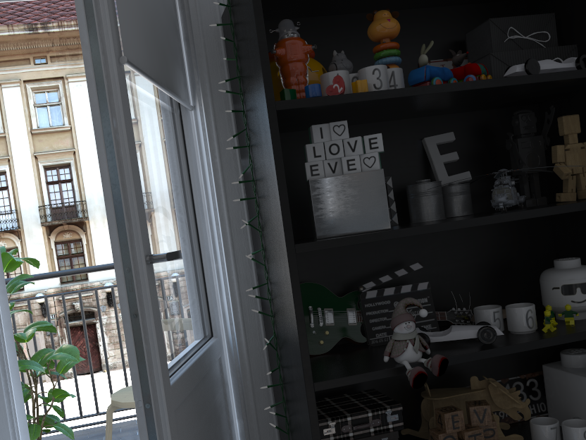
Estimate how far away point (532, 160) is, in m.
1.613
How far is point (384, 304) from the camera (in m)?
1.635
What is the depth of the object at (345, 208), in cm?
146.7
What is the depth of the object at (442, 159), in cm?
172.6
